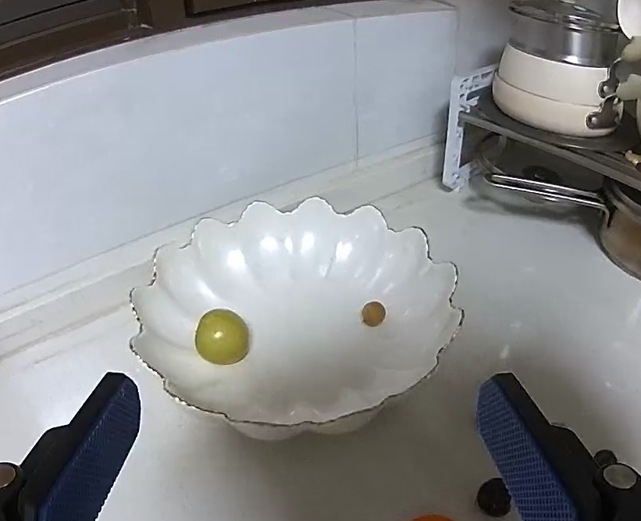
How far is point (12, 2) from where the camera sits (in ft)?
1.292

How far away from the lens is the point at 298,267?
50.7 centimetres

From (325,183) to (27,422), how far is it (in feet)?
1.425

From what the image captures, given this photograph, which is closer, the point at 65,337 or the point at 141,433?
the point at 141,433

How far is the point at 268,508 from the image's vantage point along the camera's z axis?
0.315m

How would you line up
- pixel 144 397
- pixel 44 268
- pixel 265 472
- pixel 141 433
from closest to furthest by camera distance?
pixel 265 472, pixel 141 433, pixel 144 397, pixel 44 268

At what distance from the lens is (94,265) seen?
18.23 inches

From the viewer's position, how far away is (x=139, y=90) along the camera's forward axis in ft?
1.331

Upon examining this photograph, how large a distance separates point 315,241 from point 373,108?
20.2 cm

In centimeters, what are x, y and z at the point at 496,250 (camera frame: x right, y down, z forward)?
(21.3, -1.1, 55.2)

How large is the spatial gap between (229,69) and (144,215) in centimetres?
17.4

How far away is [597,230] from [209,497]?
572mm

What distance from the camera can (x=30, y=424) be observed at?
362 mm

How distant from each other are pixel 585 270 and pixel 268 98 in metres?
0.416

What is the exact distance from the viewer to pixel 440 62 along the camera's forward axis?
0.612 metres

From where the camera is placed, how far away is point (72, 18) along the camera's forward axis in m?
0.442

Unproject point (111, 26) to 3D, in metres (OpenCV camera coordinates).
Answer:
(-0.230, -0.257, 0.449)

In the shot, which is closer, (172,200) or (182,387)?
(182,387)

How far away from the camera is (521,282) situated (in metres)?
0.503

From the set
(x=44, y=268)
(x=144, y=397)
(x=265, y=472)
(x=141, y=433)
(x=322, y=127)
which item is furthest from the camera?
(x=322, y=127)

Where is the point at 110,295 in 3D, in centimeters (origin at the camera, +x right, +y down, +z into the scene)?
(-22.4, 3.9, 47.8)

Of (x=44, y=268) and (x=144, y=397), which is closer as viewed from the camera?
(x=144, y=397)

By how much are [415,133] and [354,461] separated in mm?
465
